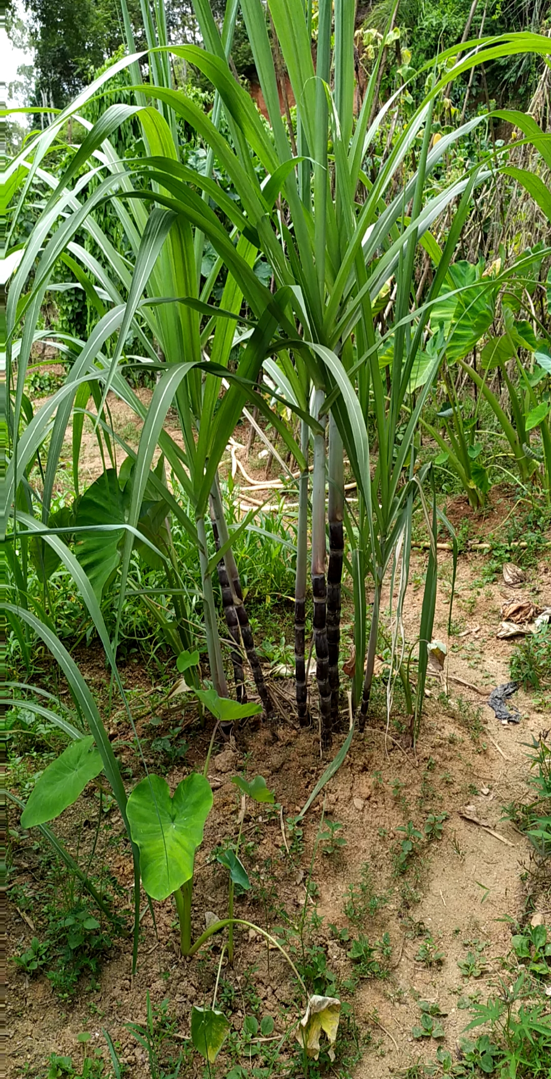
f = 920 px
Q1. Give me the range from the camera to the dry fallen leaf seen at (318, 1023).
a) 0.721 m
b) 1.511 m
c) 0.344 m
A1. b)

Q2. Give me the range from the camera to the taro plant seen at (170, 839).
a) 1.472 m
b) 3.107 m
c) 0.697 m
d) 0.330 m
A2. a)

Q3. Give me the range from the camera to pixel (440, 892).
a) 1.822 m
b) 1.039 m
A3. a)

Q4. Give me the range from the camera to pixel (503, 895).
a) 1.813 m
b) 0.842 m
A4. a)

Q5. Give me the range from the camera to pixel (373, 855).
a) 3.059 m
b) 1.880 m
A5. b)

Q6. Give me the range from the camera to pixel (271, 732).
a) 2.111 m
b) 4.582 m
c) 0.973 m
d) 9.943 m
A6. a)

